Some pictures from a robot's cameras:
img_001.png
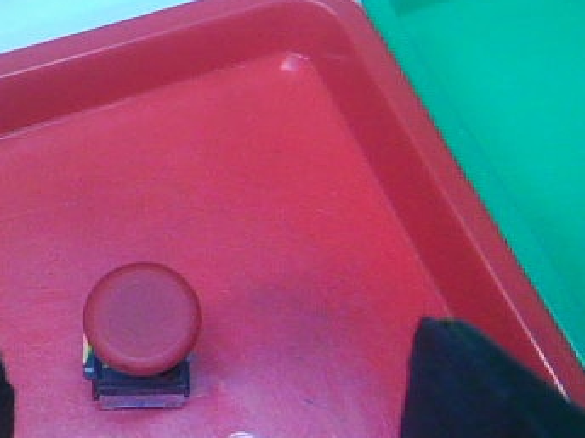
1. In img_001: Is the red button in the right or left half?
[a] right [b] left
b
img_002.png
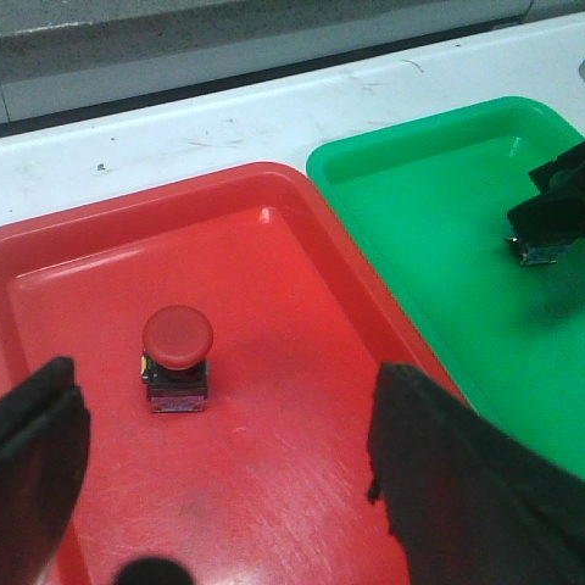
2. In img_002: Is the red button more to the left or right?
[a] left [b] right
a
